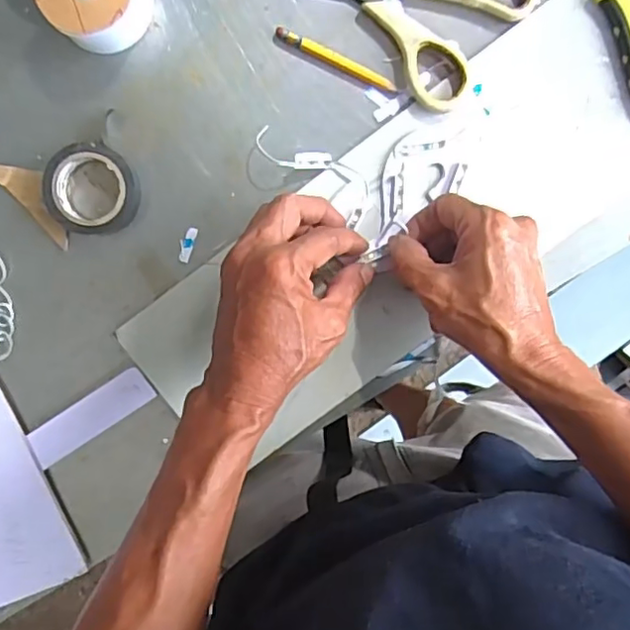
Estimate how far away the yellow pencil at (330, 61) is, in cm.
41.2
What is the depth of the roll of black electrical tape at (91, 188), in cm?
41.7
